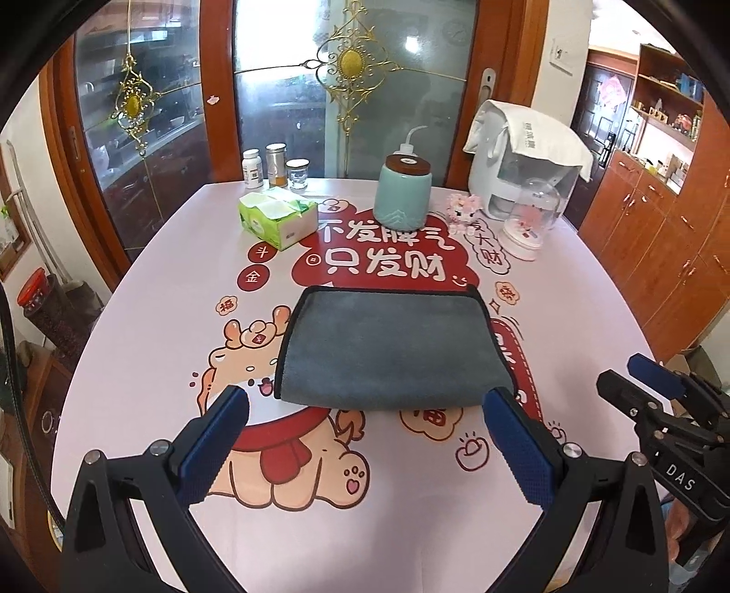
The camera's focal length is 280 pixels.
1. Is pixel x=440, y=133 nearer than 35 centimetres to the camera or not?
No
2. When you look at this picture and think about how far things are from the camera, which would you say is nearer, pixel x=335, y=126 or the tissue pack?
The tissue pack
3. Give the pixel coordinates of a teal canister.
x=404, y=194
4. Is there a cloth-covered white appliance in view?
Yes
